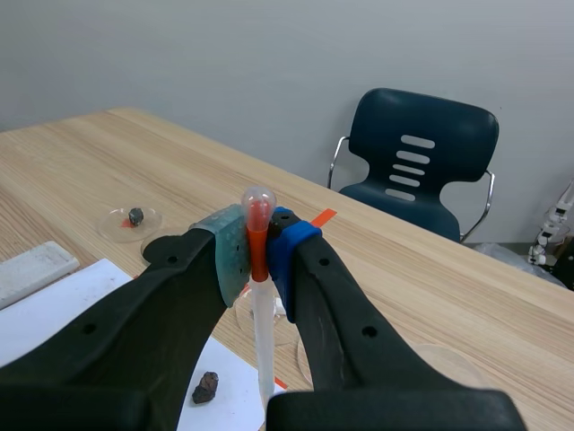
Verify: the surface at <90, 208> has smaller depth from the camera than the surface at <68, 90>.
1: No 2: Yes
2
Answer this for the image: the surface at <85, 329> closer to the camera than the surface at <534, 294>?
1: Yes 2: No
1
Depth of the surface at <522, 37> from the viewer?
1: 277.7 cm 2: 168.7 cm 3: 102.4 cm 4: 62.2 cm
3
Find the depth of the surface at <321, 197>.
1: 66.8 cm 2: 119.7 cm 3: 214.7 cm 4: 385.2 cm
1
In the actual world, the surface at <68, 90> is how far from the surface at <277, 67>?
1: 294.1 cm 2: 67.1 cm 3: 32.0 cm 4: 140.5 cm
2
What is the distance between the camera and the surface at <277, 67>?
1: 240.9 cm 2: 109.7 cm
2
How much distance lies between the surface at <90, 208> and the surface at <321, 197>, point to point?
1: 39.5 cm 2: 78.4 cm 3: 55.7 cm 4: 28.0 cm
1
